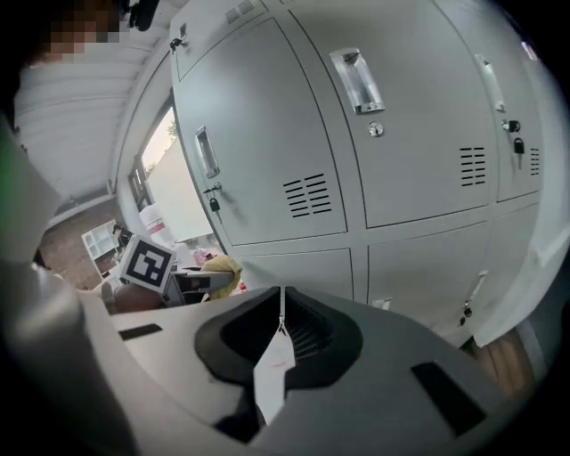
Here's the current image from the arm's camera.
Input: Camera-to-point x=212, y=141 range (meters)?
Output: 0.223 m
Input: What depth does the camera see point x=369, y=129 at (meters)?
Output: 0.143 m
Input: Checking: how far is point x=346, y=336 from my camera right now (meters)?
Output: 0.047 m
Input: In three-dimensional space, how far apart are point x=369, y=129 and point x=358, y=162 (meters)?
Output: 0.048 m
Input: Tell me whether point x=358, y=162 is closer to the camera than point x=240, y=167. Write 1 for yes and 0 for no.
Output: 1
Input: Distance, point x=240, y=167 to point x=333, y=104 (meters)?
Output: 0.180 m
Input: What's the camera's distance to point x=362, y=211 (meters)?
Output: 0.191 m
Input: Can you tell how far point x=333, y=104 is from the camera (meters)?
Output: 0.143 m
